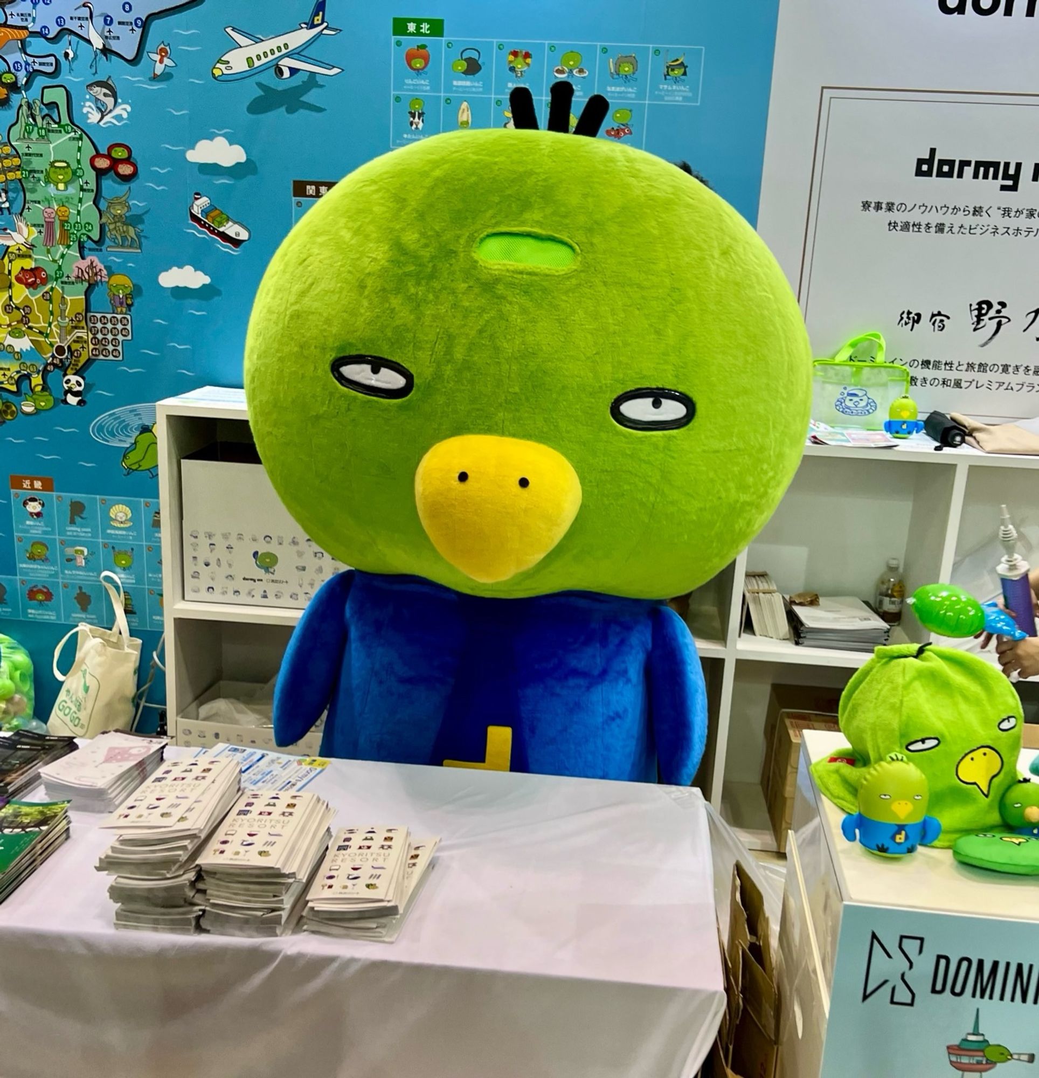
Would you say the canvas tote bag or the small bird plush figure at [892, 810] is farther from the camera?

The canvas tote bag.

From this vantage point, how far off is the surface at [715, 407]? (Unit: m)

1.81 metres.

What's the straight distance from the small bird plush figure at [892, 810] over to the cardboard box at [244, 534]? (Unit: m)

1.65 metres.

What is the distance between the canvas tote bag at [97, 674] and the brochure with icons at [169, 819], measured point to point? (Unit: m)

1.50 metres.

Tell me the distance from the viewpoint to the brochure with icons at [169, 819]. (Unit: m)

1.76 metres.

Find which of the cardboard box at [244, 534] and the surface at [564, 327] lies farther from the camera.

The cardboard box at [244, 534].

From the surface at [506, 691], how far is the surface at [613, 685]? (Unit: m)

0.14 metres.

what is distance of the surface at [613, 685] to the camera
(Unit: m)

2.04 metres.

